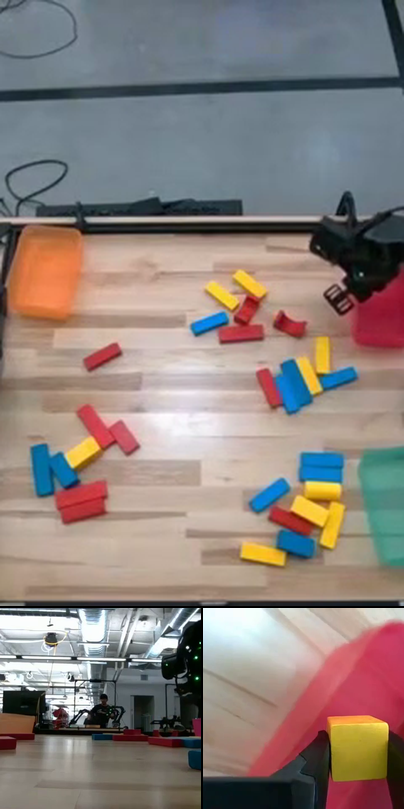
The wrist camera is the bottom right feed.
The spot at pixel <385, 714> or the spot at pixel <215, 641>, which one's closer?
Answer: It looks like the spot at pixel <215, 641> is nearer.
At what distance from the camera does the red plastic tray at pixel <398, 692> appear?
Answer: 17.6 cm.
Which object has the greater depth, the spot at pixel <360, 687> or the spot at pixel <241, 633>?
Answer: It's the spot at pixel <360, 687>.
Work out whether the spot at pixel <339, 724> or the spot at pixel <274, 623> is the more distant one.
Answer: The spot at pixel <274, 623> is farther.
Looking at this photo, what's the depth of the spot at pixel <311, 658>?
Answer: I'd say 15.3 cm.
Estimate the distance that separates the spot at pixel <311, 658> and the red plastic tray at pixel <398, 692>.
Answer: Around 9.8 cm, point to point.
